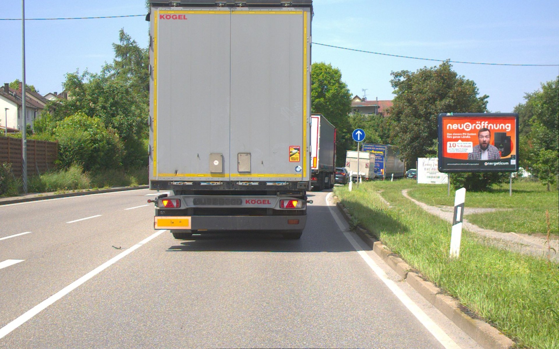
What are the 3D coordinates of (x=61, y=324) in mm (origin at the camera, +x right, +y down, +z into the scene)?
(-1929, 1365, 8919)

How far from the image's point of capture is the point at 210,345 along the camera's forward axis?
26.1 ft

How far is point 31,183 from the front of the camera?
37496 millimetres

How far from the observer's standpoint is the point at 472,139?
48183 mm

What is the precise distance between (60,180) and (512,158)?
2185cm

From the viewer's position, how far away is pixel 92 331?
8524 mm

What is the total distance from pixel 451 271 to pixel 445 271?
0.10m

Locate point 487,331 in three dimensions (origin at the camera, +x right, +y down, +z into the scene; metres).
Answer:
(1.69, 1.29, 8.07)

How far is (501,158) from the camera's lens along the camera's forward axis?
48189 mm

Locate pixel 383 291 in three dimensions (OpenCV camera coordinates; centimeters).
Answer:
(120, 136, 1137)

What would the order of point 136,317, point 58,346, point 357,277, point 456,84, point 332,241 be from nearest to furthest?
point 58,346 < point 136,317 < point 357,277 < point 332,241 < point 456,84

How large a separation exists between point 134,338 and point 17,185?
2702 cm

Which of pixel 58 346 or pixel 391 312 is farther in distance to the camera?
pixel 391 312

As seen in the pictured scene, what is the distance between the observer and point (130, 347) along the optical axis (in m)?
7.96

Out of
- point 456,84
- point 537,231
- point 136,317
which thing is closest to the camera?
point 136,317

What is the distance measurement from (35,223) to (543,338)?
52.4ft

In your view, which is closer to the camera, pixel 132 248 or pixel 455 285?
pixel 455 285

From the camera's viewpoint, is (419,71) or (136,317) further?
(419,71)

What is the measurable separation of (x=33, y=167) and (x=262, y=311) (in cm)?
2852

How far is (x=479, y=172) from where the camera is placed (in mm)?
52800

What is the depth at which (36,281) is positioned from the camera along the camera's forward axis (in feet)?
39.1

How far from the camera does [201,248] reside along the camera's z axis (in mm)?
15962

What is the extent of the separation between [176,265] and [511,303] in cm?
616
